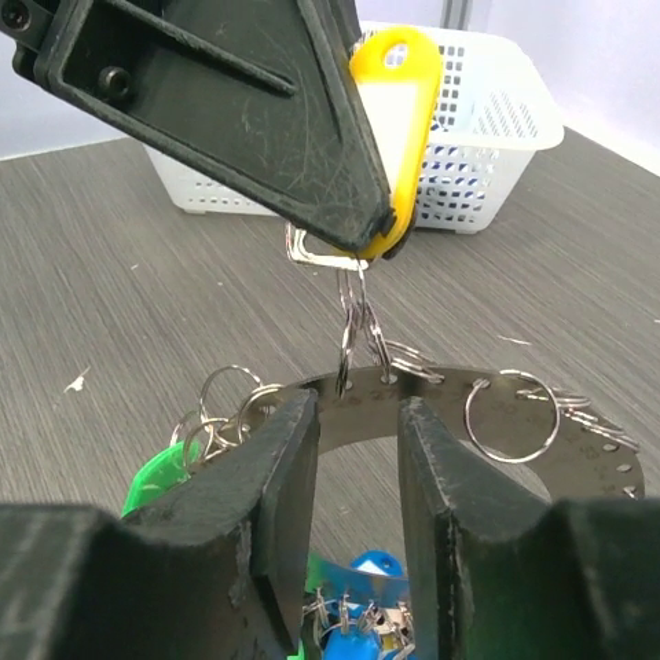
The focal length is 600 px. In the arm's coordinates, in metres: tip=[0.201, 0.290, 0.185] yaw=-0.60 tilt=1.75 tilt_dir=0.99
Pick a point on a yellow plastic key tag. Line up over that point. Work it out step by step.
Yellow plastic key tag: pixel (400, 124)
Spot straight below the gripper: (354, 409)
Offset right in the image ≈ 0.004 m
Offset up in the image ≈ 0.017 m
Image right, in the arm's axes = (cos(yaw), sin(yaw)) = (cos(-0.60), sin(-0.60)) = (0.825, -0.565)
Image up, in the arm's axes = (-sin(yaw), cos(yaw)) = (0.565, 0.825)
Move = offset right × image right + offset up × image up = 0.004 × (0.825, -0.565) + 0.017 × (0.565, 0.825) = (0.013, 0.012) m
New position = tip + move = (0.201, 0.290) + (0.013, 0.012) = (0.214, 0.302) m
Length of the move = √(0.013² + 0.012²) = 0.018 m
Already lined up (within 0.02 m)? 0.018 < 0.02, so yes
